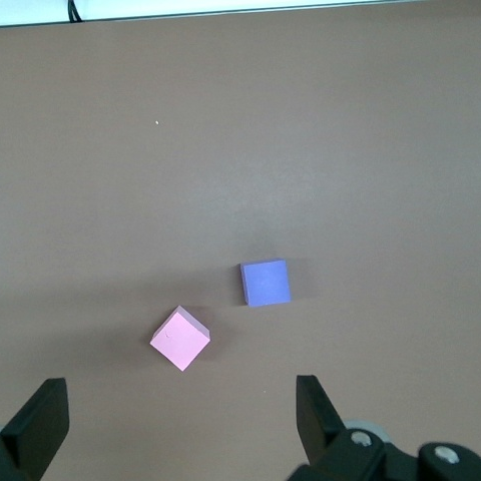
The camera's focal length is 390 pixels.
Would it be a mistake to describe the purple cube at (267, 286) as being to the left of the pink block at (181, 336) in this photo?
Yes.
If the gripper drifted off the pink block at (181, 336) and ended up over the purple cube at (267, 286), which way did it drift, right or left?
Right.
